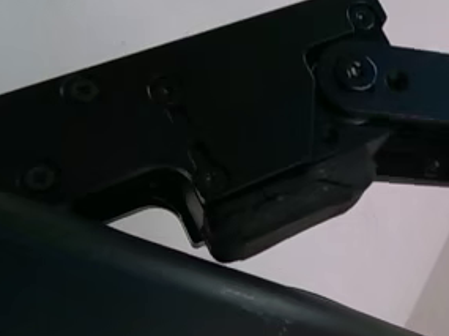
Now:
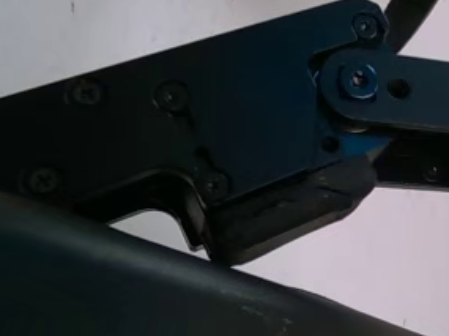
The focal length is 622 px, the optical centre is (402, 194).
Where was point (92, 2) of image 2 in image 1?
out of view
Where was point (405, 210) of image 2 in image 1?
[356, 241]
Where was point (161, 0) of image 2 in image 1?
out of view
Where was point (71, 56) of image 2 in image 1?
out of view
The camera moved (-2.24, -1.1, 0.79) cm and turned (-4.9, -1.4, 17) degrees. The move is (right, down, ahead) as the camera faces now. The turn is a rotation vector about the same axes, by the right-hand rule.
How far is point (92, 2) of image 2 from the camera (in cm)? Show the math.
In image 1: out of view, so can't triangulate
Depth ≈ 21.7 cm
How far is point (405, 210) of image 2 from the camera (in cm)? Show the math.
In image 1: (356, 241)
Lens distortion: small
Corrected for the turn = (356, 241) rotated by (4.9, 1.4, -17) degrees = (379, 198)
Shift in x = 379 - 405 = -26 px
Pixels from centre = 379 - 402 = -23 px
Depth = (focal length · move right - pixels from centre · move ahead) / shift = (622 · (-2.24) - (-23) · 0.79) / (-26) = (-1393.28 - (-18.17)) / (-26) = -1375.11 / (-26) = 52.9 cm
